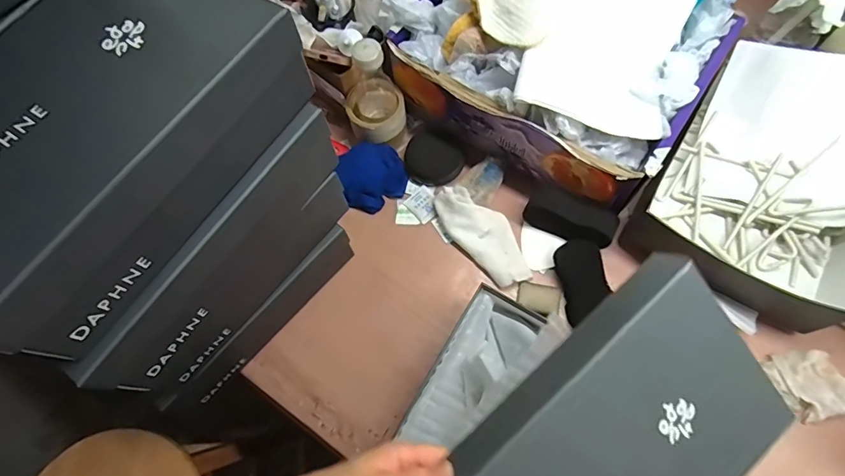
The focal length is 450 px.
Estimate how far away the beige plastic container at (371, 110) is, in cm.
68.8
